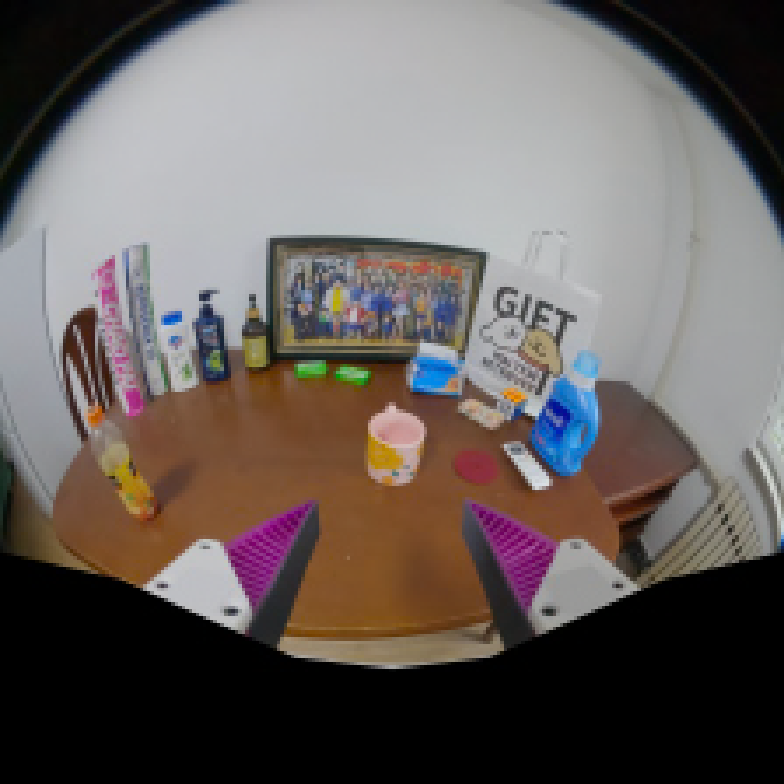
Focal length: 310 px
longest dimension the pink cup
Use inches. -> 5
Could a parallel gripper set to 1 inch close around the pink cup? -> no
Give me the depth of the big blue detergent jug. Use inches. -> 21
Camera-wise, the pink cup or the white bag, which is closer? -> pink cup
